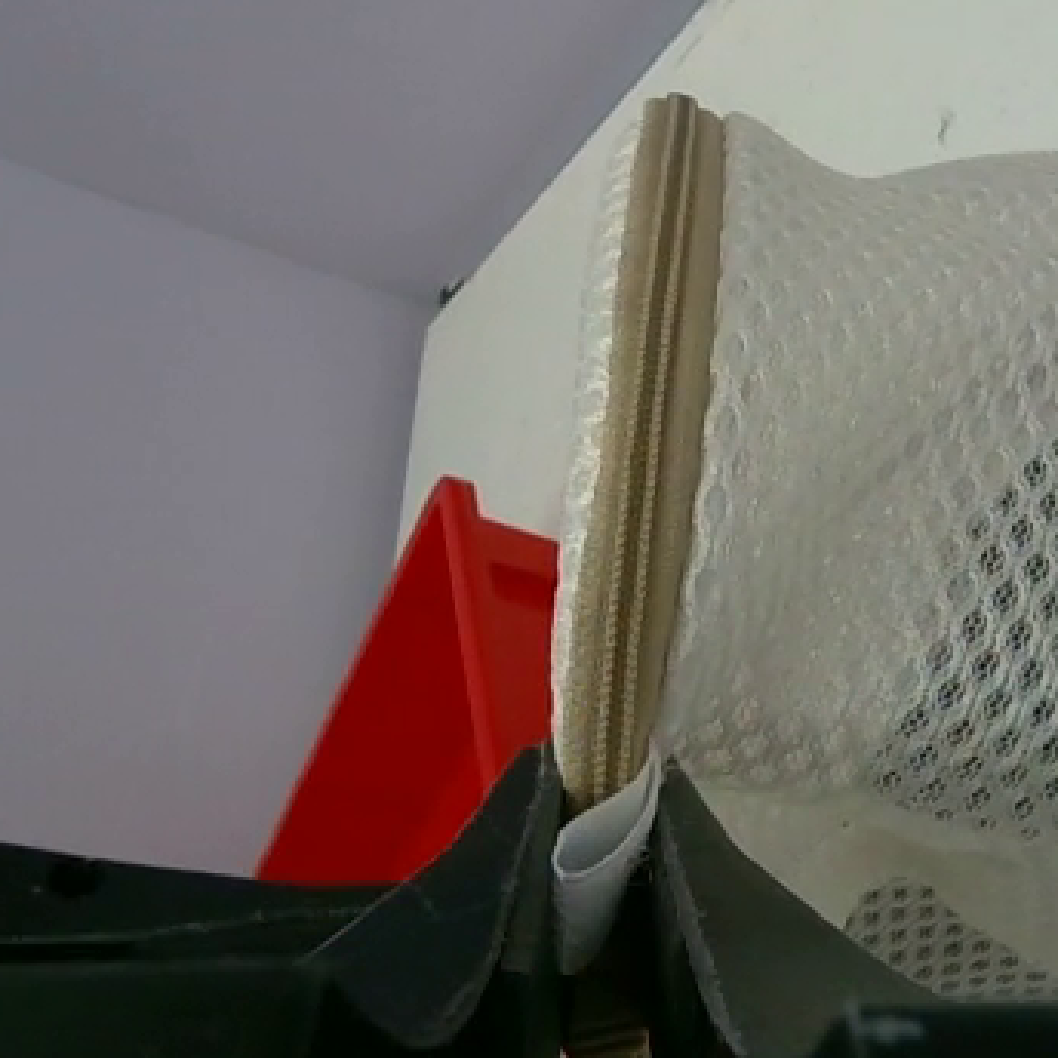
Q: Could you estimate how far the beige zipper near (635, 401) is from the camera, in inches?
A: Roughly 5.2 in
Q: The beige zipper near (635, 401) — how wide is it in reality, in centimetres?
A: Roughly 1.1 cm
